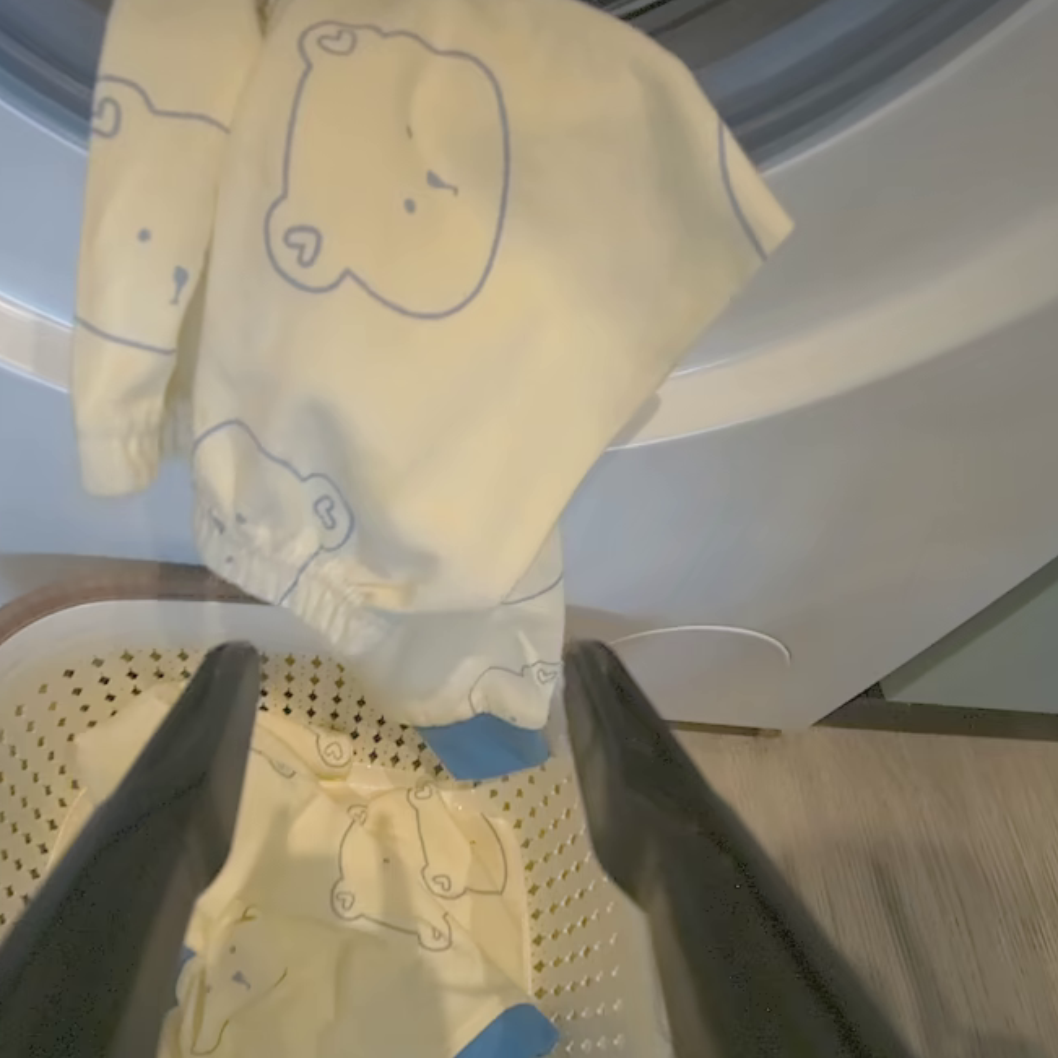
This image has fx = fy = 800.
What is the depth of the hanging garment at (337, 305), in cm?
19.3
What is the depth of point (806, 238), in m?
0.220
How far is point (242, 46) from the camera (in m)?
0.181
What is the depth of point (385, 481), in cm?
20.6
